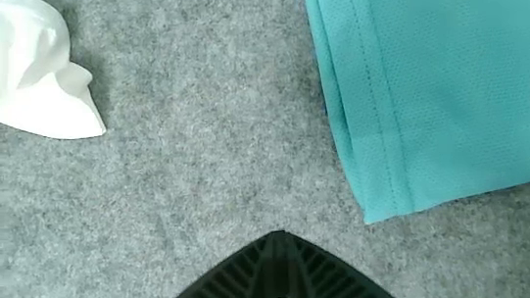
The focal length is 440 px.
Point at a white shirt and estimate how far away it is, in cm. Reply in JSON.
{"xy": [38, 70], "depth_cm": 16.5}
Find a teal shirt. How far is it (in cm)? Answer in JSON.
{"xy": [471, 61], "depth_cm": 16.8}
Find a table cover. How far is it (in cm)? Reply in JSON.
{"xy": [195, 178], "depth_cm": 19.0}
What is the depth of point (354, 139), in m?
0.177
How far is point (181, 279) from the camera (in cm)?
19.7
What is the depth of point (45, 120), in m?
0.177
